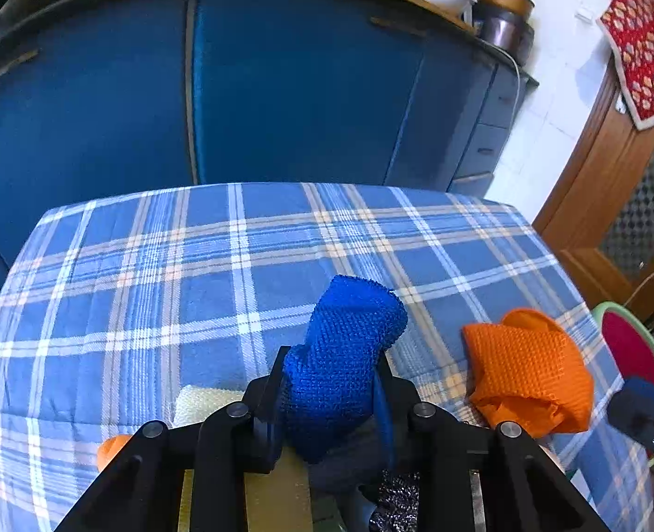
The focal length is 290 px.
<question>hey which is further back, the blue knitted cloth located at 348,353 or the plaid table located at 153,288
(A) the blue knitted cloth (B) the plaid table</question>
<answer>B</answer>
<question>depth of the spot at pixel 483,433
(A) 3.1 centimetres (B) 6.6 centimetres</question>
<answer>B</answer>
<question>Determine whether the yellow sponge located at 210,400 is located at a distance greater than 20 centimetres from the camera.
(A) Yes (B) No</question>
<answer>B</answer>
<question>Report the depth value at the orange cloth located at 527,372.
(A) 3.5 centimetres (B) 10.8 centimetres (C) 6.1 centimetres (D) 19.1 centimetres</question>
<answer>B</answer>
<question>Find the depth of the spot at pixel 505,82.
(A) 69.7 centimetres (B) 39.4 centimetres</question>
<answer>A</answer>
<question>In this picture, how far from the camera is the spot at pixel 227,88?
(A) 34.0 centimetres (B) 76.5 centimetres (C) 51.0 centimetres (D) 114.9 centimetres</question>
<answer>A</answer>
